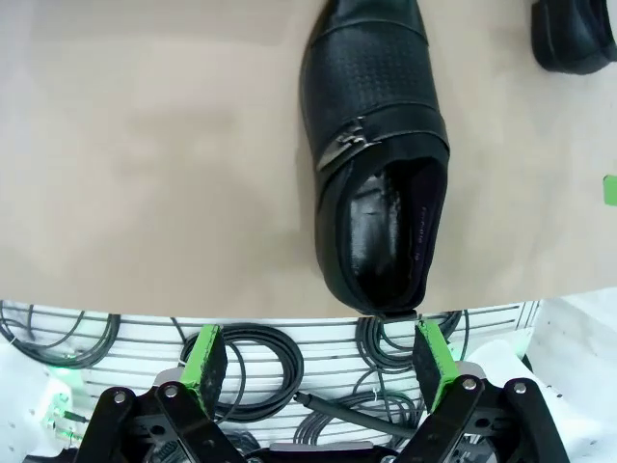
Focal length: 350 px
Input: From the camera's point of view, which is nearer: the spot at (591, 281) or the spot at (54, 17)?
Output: Should be the spot at (54, 17).
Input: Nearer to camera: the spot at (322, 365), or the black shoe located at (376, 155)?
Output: The black shoe located at (376, 155) is closer to the camera.
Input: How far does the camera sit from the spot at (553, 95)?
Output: Approximately 30 cm.
